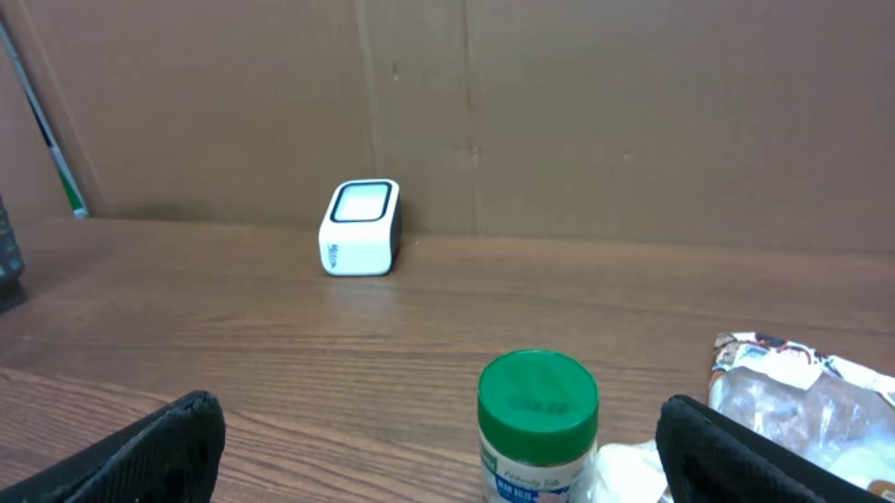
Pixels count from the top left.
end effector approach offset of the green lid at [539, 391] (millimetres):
117
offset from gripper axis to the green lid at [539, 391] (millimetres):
50 to the right, 99 down
